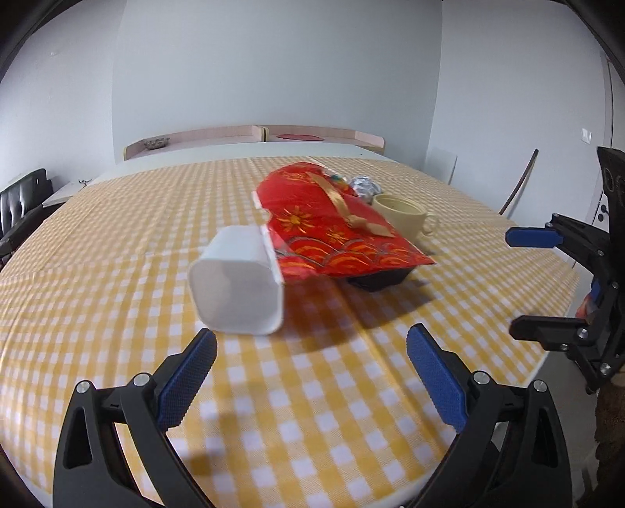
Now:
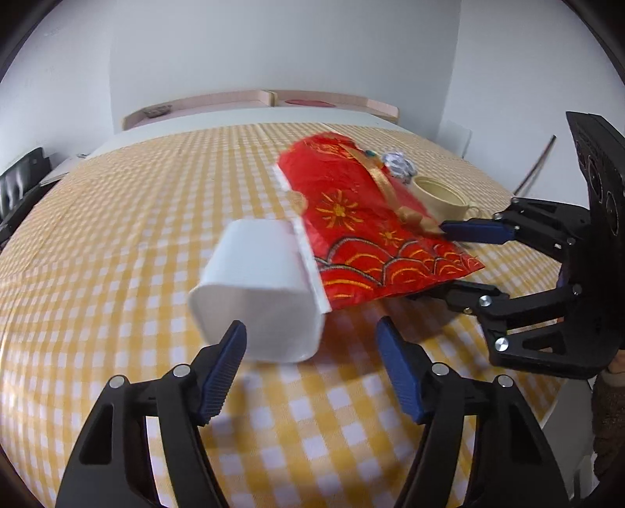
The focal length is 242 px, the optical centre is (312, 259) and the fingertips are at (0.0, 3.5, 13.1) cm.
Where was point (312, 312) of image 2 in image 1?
[276, 288]
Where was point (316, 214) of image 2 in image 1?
[277, 222]
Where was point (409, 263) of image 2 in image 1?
[351, 255]
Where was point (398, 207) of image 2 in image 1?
[347, 216]
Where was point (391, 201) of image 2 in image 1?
[342, 212]
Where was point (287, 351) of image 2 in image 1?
[259, 321]
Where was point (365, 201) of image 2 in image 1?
[319, 213]
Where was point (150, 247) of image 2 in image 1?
[156, 255]
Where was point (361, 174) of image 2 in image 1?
[319, 194]
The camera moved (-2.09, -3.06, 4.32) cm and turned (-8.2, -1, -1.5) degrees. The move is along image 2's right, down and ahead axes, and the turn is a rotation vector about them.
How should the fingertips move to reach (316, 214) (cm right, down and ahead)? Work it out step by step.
Match in image 1: (277, 222)
Lens distortion: small
Without the rotation = (277, 222) rotated by (8.2, 1, 1.5) degrees = (282, 185)
Shift in x = 282 - 316 = -34 px
Pixels from centre = 282 - 312 = -30 px
Depth = (focal length * move right - pixels from centre * move ahead) / shift = (242 * (-2.09) - (-30) * 4.32) / (-34) = (-505.78 - (-129.6)) / (-34) = -376.18 / (-34) = 11.1 cm
Right of the camera = (x - centre x) * depth / focal length = (316 - 312) * 11.1 / 242 = 0.2 cm
Down from the camera = (y - centre y) * depth / focal length = (214 - 259) * 11.1 / 242 = -2.1 cm
Offset = (right, down, depth) - fingertips = (0.2, -2.1, 11.1) - (0.0, 3.5, 13.1) = (0.2, -5.6, -2.0) cm
Is that point where the fingertips would close? no
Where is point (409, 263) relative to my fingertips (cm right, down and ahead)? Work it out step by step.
Match in image 1: (351, 255)
Lens distortion: too large to triangulate
Depth by eye: about 11.8 cm
Right of the camera: about 5.0 cm
Down from the camera: about 0.2 cm
Offset = (right, down, depth) - fingertips = (5.0, 0.2, 11.8) - (0.0, 3.5, 13.1) = (5.0, -3.3, -1.3) cm
Is that point where the fingertips would close? no
